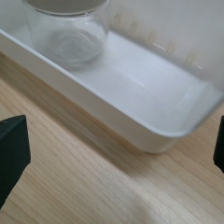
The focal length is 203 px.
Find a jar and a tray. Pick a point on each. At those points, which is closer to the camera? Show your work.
Jar: pixel (66, 32), depth ≈ 17.4 cm
Tray: pixel (147, 133), depth ≈ 13.4 cm
Comparison: 13.4 < 17.4
Closer to the camera: tray
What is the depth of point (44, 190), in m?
0.15
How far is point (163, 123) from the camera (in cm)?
18.8
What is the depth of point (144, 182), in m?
0.16
